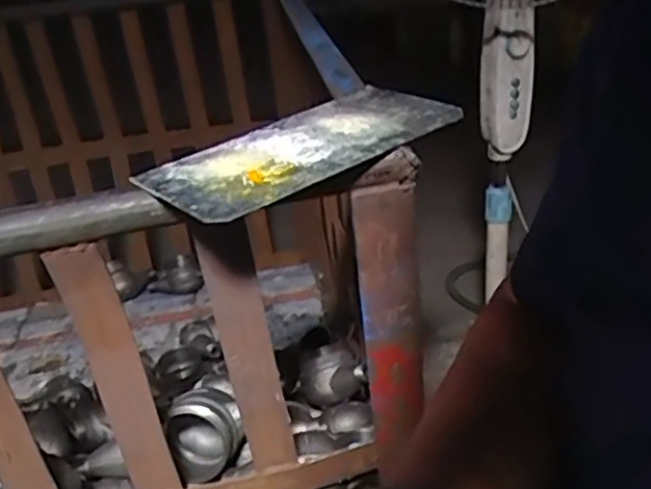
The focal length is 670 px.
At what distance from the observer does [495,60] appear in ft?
3.20

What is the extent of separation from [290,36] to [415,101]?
94.1cm

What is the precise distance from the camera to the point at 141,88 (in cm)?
148.8

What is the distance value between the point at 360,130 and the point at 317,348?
52.3 cm

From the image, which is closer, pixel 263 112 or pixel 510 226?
pixel 510 226

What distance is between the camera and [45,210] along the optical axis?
45.6 cm

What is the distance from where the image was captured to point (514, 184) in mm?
1134

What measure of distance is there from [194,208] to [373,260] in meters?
0.15

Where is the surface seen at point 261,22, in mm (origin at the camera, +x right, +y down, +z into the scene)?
(-125, -435, 1307)

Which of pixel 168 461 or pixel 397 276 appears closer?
pixel 397 276

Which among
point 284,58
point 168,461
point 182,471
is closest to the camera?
point 168,461

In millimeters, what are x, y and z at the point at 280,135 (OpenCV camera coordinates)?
(-34, -84, 513)

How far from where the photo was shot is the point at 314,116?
53.9 cm

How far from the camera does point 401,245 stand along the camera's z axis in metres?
0.51

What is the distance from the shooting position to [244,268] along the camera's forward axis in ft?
1.66

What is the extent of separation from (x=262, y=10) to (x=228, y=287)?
903 mm

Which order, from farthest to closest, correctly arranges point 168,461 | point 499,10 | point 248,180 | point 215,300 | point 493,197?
point 493,197 → point 499,10 → point 168,461 → point 215,300 → point 248,180

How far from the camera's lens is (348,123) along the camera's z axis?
1.692 ft

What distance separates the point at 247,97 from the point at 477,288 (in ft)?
2.42

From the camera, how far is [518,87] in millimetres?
1006

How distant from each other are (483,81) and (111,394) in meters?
0.70

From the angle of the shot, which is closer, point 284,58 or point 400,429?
point 400,429

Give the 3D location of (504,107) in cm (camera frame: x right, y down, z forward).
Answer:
(27.1, -20.9, 101.3)
